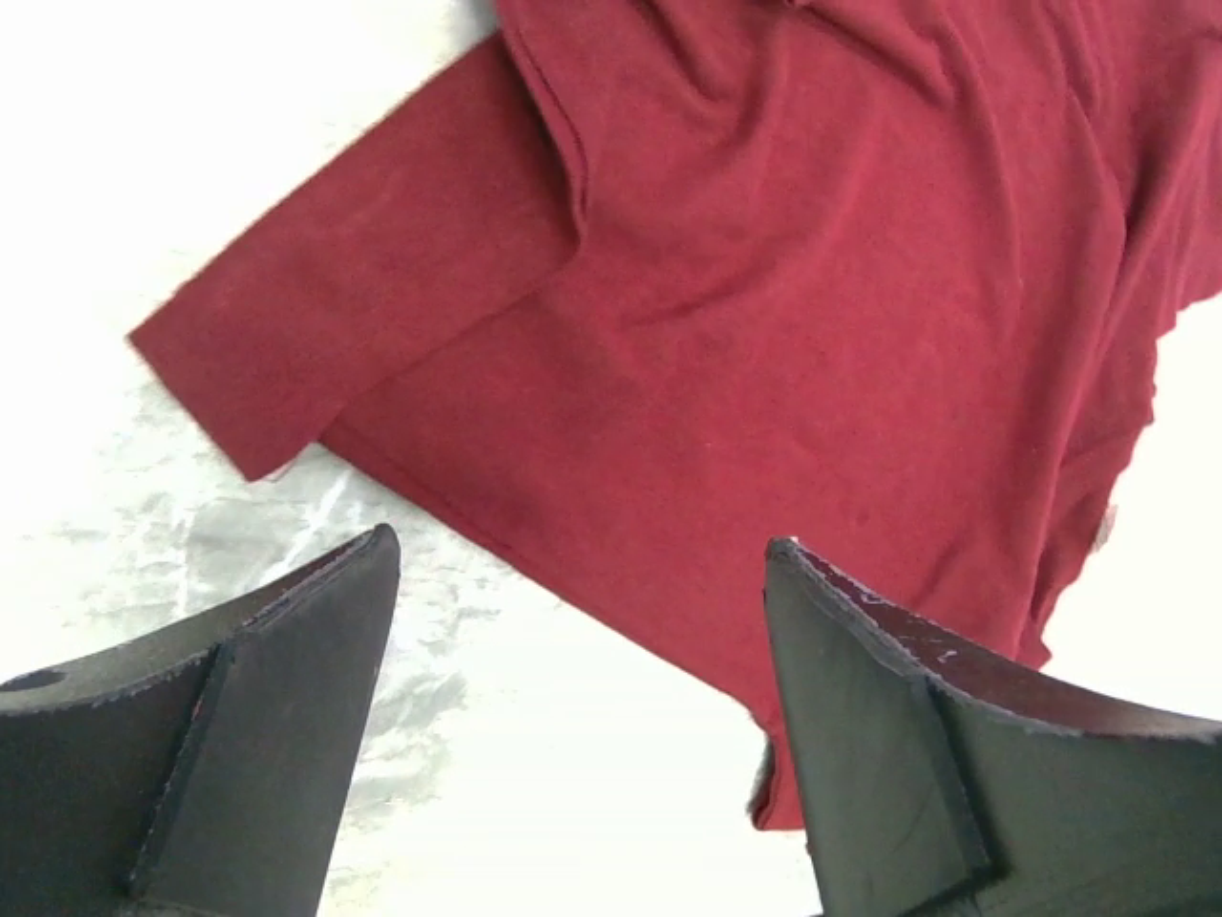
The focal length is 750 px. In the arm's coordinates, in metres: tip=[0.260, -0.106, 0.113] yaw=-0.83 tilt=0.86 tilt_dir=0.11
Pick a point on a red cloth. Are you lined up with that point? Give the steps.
Red cloth: at (684, 281)
Going straight down, the gripper lands at: (406, 457)
Gap right in the picture ~ 0.104 m
Gap up in the picture ~ 0.054 m
Picture right, in the arm's axes = (cos(yaw), sin(yaw)) = (cos(-0.83), sin(-0.83)) = (0.675, -0.738)
Picture up, in the arm's axes = (-sin(yaw), cos(yaw)) = (0.738, 0.675)
Move = gap right * picture right + gap up * picture up = 0.104 * (0.675, -0.738) + 0.054 * (0.738, 0.675) = (0.110, -0.040) m
Target = tip + move = (0.260, -0.106) + (0.110, -0.040) = (0.370, -0.146) m
Distance to move = sqrt(0.110**2 + (-0.040)**2) = 0.117 m
Lined up (within 0.02 m)? 0.117 >= 0.02, so no
